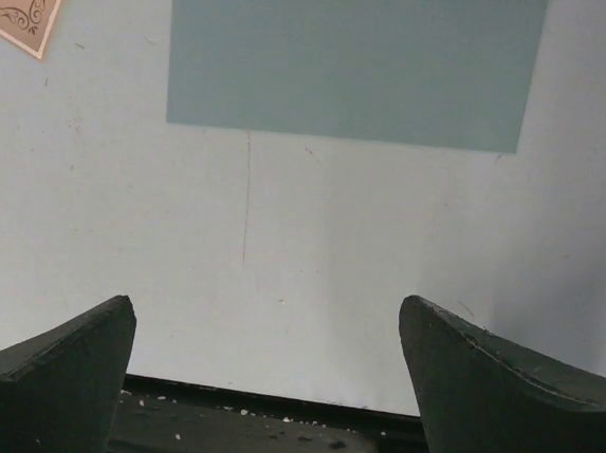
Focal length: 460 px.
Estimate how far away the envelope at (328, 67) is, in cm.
27.5
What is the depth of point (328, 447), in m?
0.320
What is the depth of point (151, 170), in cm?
31.6
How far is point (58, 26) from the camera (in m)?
0.312
